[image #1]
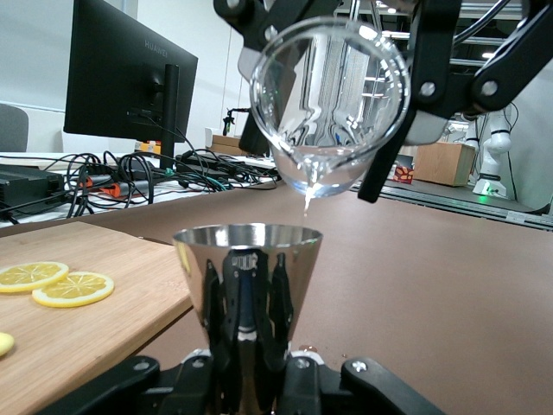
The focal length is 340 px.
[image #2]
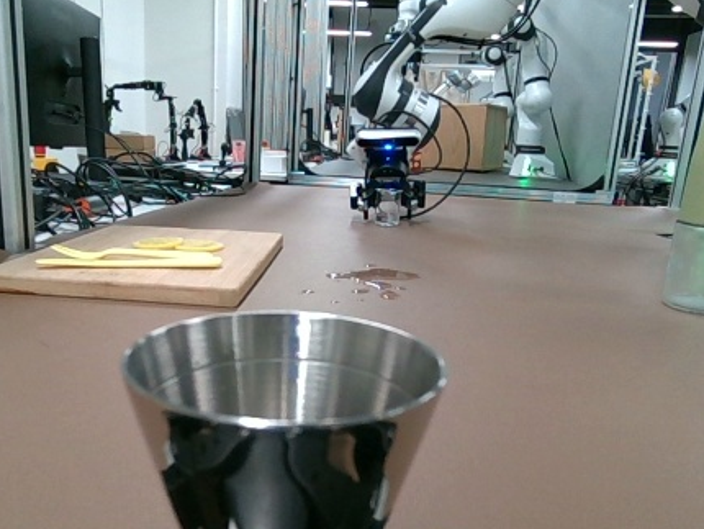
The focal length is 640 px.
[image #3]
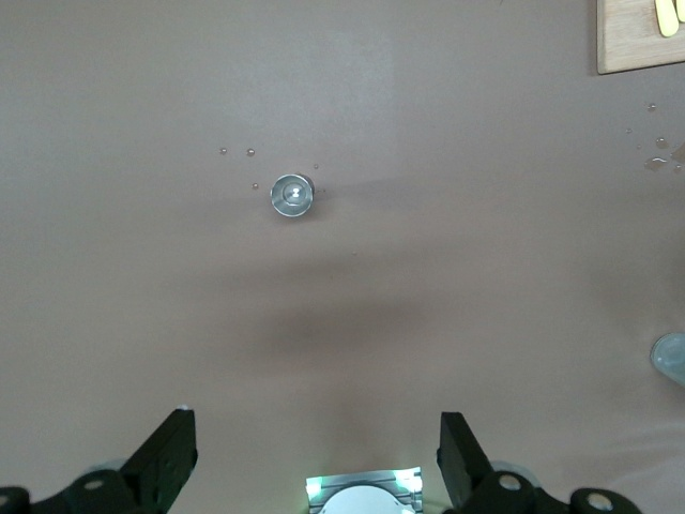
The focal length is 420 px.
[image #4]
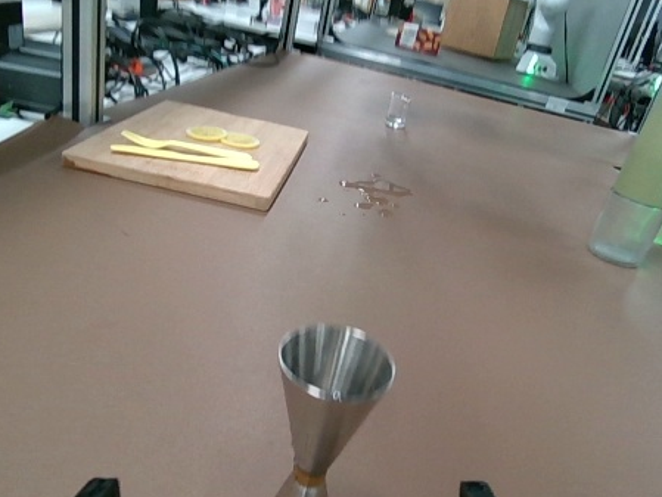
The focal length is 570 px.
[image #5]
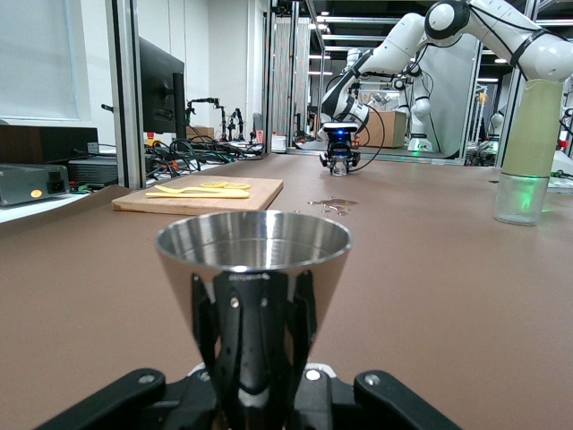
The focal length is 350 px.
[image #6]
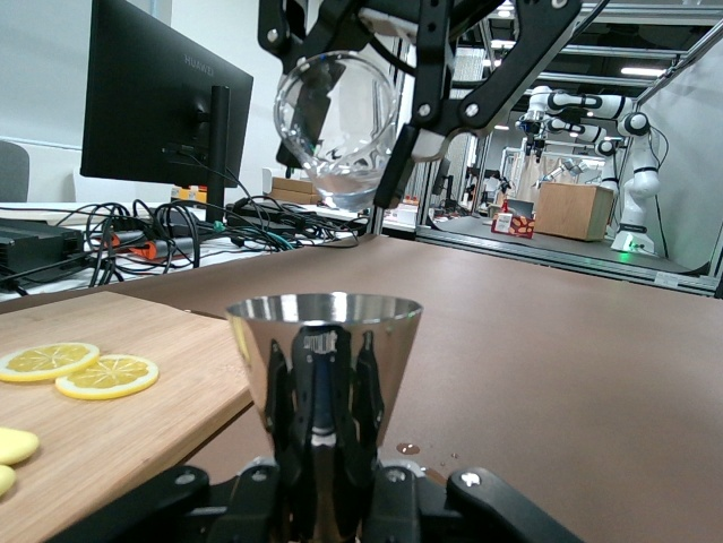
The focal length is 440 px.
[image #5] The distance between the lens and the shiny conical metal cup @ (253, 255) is 3.9 in.
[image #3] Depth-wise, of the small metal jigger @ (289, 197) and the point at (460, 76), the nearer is the small metal jigger @ (289, 197).
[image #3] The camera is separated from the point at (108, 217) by 22.9 in.
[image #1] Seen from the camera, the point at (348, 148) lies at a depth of 8.6 in.
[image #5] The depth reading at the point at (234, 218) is 3.9 in.
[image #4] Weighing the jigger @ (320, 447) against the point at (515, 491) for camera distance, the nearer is the jigger @ (320, 447).
